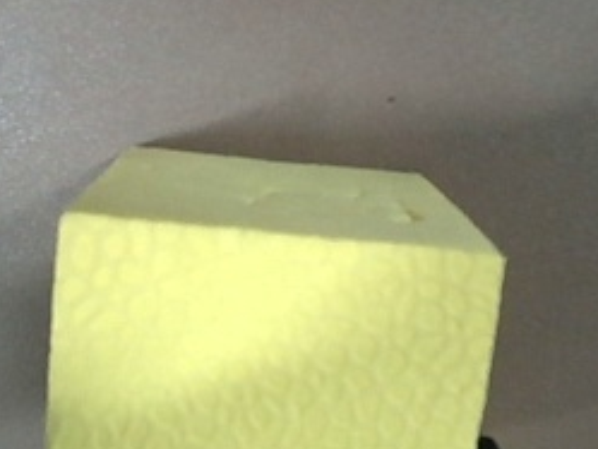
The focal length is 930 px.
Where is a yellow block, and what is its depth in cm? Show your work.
Location: (274, 330)
Edges: (50, 377), (480, 425)
Apparent size = sqrt((480 - 50)**2 + (425 - 377)**2) = 433 px
Actual size ~ 5.9 cm
Distance from the camera = focal length * actual size / apparent size = 930 * 5.9 / 433 = 12.7 cm
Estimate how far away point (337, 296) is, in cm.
12.5
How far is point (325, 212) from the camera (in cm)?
14.1
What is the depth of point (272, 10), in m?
0.182
